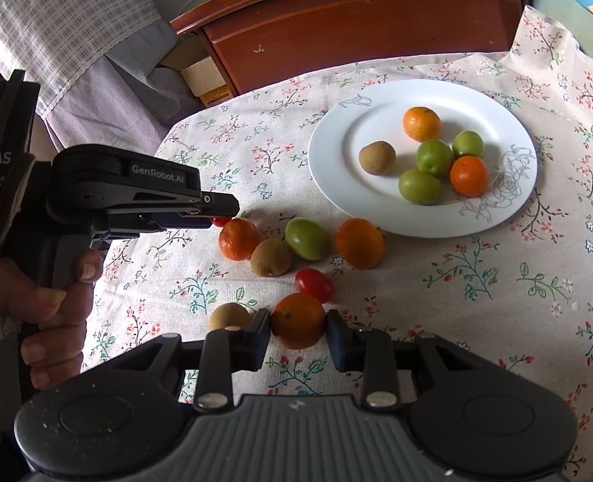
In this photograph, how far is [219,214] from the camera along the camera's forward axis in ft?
0.664

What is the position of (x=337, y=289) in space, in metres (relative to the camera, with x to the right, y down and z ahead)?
(0.027, 0.032, 0.185)

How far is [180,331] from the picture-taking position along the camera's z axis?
207 millimetres

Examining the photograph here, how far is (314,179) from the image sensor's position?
0.225 metres

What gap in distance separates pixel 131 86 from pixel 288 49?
1.108 ft

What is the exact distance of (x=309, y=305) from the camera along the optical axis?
5.22 inches

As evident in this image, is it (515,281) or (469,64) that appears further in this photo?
(469,64)

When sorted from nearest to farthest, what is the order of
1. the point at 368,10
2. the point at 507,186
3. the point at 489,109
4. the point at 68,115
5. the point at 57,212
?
the point at 57,212 < the point at 507,186 < the point at 489,109 < the point at 368,10 < the point at 68,115

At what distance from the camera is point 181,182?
0.144m

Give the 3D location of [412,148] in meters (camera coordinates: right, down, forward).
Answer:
(0.099, -0.080, 0.223)

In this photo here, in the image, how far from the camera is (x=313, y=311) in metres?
0.131

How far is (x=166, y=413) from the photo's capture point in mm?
48

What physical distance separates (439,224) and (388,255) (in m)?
0.041

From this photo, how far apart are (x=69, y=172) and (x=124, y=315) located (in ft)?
0.613

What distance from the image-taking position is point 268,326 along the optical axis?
0.412 feet

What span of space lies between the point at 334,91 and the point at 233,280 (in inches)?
9.79

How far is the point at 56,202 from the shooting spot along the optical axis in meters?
0.103

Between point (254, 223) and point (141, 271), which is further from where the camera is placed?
point (141, 271)

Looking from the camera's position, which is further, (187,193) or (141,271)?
(141,271)

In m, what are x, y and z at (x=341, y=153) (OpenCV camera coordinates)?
(0.040, -0.076, 0.242)

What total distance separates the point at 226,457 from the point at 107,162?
0.122m

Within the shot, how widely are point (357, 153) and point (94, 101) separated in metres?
0.539

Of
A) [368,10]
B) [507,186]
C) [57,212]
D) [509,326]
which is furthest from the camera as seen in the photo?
[368,10]
